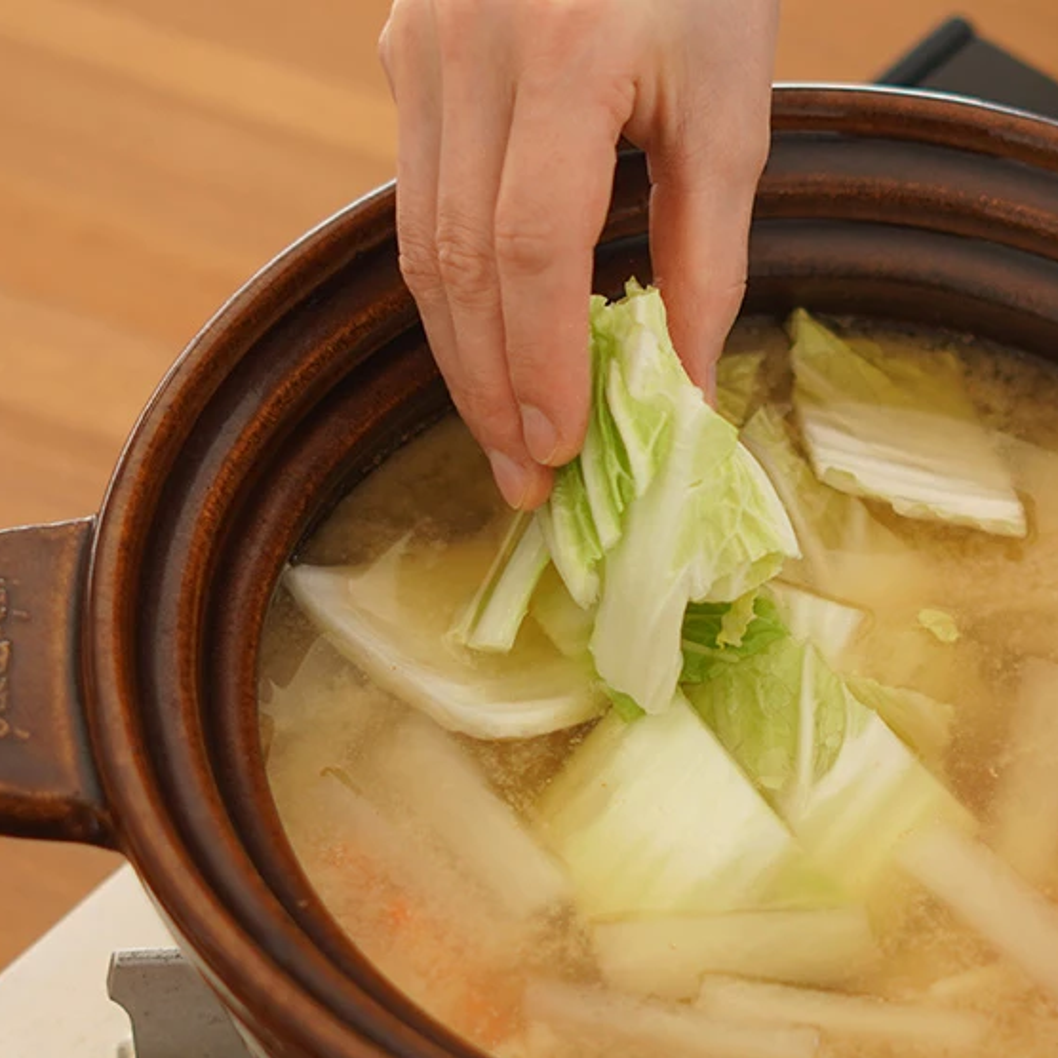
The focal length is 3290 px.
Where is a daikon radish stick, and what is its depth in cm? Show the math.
Pixel: (668, 1024)
Edge pixels: (524, 1001), (817, 1051)
Apparent size = √((817 - 524)² + (1051 - 1001)²) = 297 px
Real size ≈ 6.1 cm
Distance from the camera = focal length × real size / apparent size = 3290 × 6.1 / 297 = 67.6 cm
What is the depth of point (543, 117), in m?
0.657
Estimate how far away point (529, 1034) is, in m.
0.670
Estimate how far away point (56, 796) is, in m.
0.617
